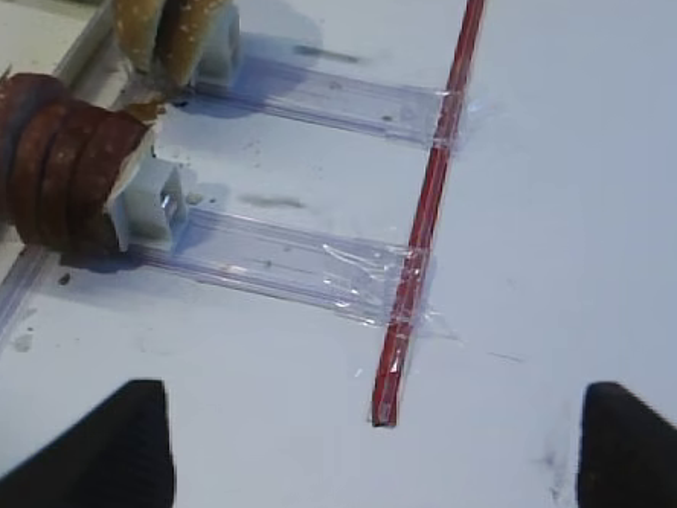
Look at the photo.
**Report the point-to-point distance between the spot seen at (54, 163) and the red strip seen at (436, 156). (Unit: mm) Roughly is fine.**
183 millimeters

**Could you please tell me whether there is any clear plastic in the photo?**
Yes, there is.

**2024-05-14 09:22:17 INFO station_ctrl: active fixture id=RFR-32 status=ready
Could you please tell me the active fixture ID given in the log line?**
The active fixture ID is RFR-32.

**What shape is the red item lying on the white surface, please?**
It is long, thin and straight, like a narrow bar.

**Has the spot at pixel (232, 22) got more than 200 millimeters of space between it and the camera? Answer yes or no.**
yes

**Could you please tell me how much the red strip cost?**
I'm sorry, but I can't tell its price from a photo.

